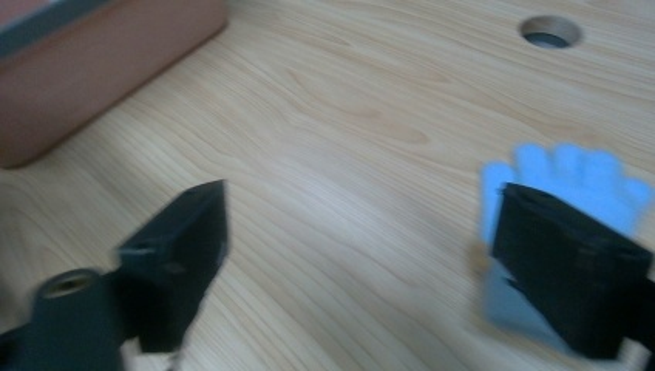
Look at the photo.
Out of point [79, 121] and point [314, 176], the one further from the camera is point [79, 121].
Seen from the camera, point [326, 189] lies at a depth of 8.9 in.
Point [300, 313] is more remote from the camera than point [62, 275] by 4.7 in.
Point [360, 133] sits 9.8 in from the camera.
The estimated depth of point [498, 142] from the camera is 9.1 in.
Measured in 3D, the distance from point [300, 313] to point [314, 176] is 3.5 in.
